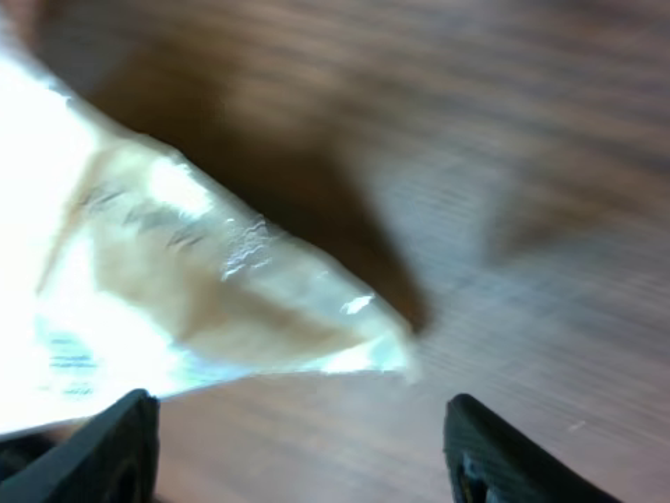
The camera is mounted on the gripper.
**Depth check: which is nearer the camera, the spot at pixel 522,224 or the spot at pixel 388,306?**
the spot at pixel 522,224

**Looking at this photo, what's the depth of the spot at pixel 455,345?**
131 mm

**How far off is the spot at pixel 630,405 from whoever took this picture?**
120 mm

